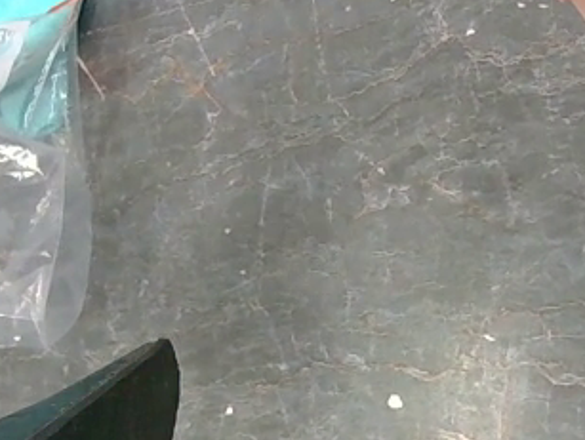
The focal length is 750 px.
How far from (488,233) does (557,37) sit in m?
0.093

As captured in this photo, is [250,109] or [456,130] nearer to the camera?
[456,130]

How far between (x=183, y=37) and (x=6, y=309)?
21.4cm

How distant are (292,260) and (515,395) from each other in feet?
0.445

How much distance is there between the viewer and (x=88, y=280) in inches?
18.57

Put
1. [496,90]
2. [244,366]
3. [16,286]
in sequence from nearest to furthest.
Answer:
[496,90], [244,366], [16,286]

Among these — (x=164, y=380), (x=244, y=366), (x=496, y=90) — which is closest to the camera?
(x=164, y=380)

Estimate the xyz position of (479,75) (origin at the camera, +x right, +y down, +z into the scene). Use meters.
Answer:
(0.088, -0.068, 0.345)

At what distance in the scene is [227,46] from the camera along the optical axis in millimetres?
439

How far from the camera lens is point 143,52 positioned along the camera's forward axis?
1.568 feet

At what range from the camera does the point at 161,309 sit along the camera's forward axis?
0.434 metres

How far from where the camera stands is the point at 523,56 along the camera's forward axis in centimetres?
33.4

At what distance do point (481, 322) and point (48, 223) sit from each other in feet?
0.985

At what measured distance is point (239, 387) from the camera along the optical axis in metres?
0.394

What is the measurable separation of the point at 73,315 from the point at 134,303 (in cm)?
5.1

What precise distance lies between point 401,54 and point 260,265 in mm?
131

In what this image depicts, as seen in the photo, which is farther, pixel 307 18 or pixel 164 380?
pixel 307 18

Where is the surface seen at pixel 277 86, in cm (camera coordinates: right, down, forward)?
(-0.7, -7.2, 41.4)

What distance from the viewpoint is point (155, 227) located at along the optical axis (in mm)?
447

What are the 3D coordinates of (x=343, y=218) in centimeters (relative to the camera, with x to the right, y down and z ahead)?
(2.6, -0.1, 37.4)

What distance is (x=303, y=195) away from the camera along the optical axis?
1.281 ft

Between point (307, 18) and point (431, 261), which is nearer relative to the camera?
point (431, 261)

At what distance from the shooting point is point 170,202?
0.443 meters
